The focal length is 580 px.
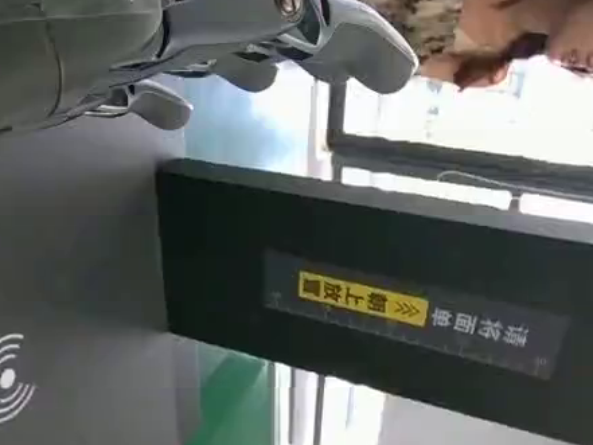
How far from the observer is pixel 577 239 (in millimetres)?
330

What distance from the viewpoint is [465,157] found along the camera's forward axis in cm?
226.4

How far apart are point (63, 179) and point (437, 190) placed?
2109mm

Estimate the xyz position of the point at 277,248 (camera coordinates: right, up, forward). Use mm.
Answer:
(-14, -18, 406)

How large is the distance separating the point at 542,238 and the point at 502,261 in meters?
0.026

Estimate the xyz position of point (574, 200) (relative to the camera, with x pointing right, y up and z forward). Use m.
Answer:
(0.997, 0.075, 2.119)

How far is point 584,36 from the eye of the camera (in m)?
0.964

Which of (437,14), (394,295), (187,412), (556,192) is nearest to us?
(394,295)

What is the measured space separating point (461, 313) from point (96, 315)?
0.241m

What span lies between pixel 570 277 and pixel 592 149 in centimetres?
198.0

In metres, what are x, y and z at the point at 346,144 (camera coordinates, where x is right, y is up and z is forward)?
(0.204, 0.322, 2.449)

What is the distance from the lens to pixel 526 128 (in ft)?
7.095

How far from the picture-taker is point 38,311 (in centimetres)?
32.5

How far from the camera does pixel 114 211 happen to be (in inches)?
15.18

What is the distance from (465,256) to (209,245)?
18.2 centimetres

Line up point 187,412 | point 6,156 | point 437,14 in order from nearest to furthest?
point 6,156
point 187,412
point 437,14

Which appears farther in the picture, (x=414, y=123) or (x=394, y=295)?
(x=414, y=123)

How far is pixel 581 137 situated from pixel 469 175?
39.7 centimetres

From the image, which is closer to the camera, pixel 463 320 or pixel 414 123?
pixel 463 320

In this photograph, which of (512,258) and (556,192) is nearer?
(512,258)

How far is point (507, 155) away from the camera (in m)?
2.189

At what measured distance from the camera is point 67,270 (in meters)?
0.346

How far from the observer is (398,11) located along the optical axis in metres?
1.046
